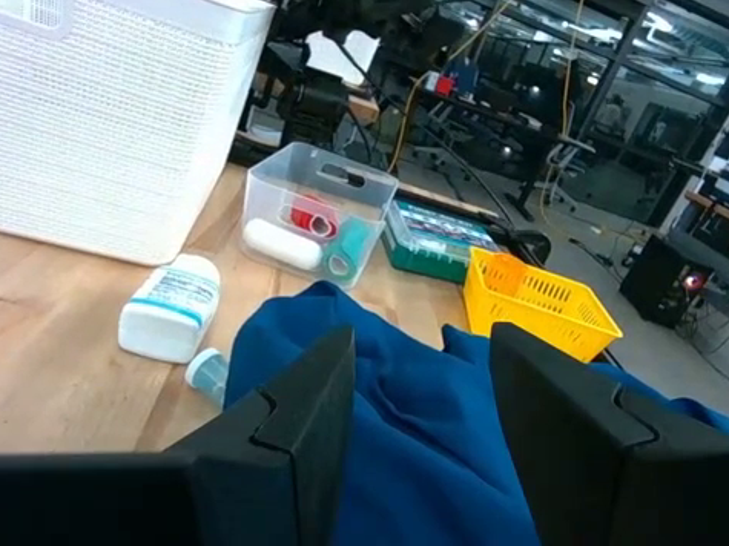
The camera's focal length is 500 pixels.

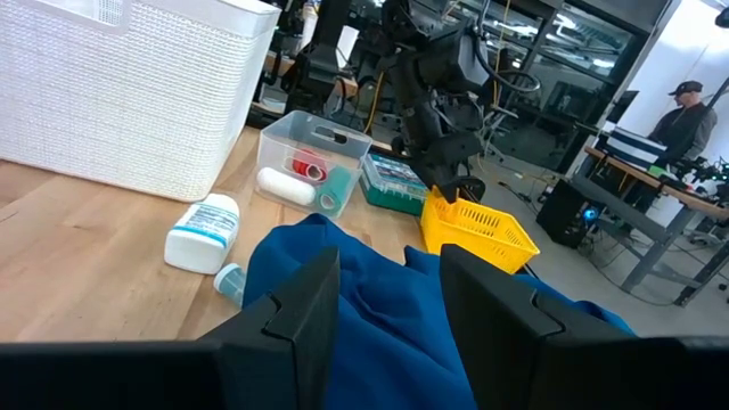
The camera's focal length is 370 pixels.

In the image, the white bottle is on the left.
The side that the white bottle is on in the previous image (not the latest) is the left.
